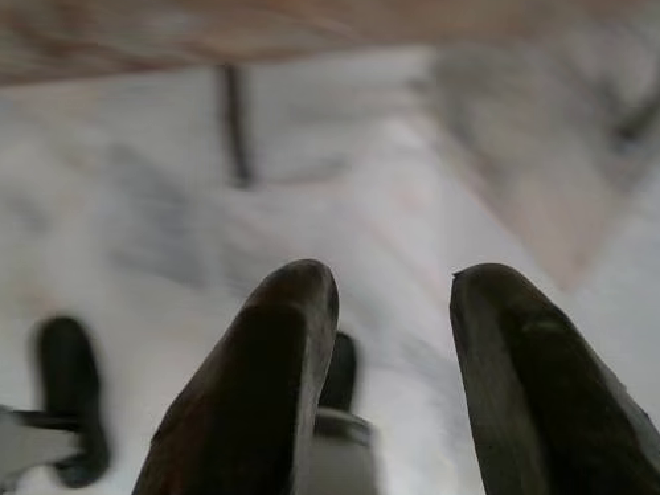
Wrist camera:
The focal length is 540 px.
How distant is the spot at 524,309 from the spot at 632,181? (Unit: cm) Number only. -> 65.9
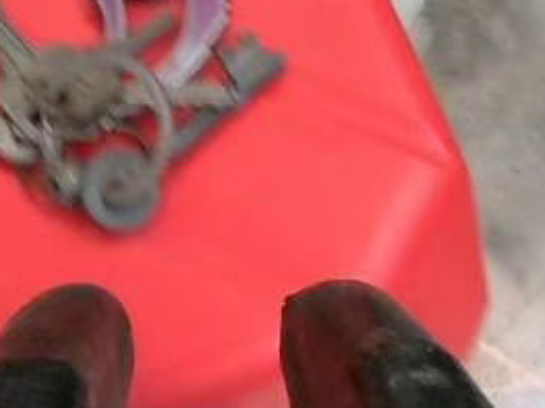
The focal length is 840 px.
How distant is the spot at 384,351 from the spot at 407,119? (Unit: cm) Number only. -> 13.8
